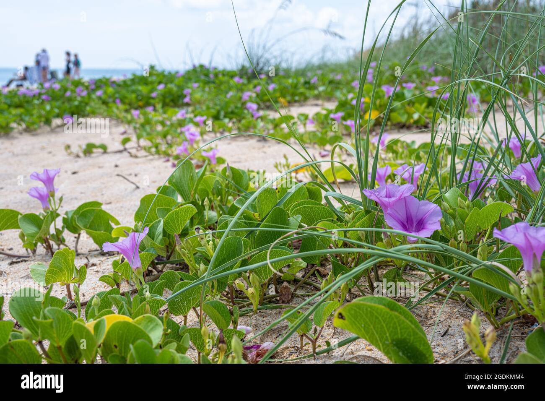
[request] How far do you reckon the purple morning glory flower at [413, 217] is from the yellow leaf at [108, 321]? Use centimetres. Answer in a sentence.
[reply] The Euclidean distance from the purple morning glory flower at [413, 217] to the yellow leaf at [108, 321] measures 32.1 cm.
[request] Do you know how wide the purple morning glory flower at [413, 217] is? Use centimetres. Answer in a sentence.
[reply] The purple morning glory flower at [413, 217] is approximately 5.7 cm in width.
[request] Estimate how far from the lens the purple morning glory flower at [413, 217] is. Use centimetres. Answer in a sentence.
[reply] Relative to the camera, the purple morning glory flower at [413, 217] sits at a depth of 72.1 cm.
